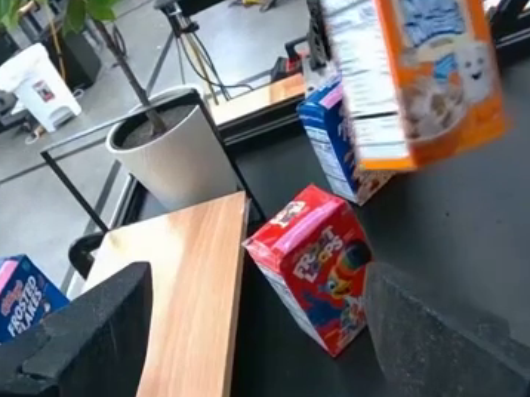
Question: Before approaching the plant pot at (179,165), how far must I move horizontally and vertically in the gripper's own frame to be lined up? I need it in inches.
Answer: left by 2.1in; down by 3.7in

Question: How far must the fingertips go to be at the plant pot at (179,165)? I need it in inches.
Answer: 17.4in

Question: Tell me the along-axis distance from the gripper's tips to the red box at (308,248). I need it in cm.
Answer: 21.0cm

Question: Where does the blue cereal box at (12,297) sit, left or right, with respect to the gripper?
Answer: left

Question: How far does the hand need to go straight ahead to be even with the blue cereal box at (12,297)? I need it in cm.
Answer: 24.1cm

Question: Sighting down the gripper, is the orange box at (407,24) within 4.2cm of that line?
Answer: no

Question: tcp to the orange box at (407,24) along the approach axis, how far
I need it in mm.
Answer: 159mm

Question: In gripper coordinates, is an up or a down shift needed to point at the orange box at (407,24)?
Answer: up

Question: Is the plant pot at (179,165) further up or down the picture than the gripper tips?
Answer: up

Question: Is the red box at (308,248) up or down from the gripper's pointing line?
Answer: down

